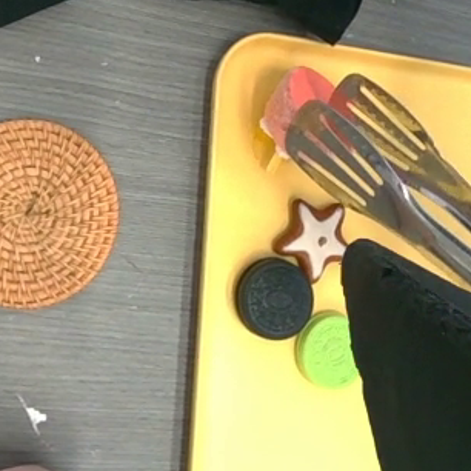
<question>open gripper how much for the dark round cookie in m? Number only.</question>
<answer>0.047</answer>
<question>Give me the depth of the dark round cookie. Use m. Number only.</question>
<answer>0.373</answer>
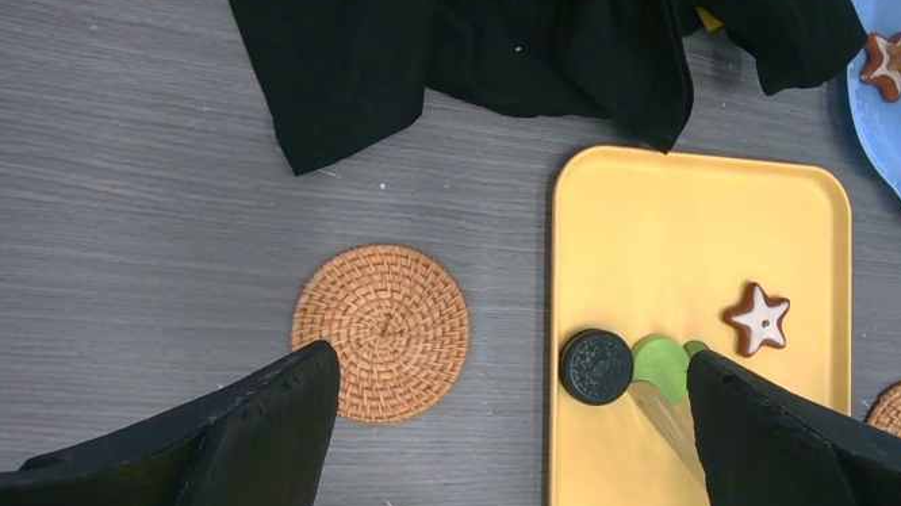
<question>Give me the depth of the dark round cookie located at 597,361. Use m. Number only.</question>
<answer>0.349</answer>
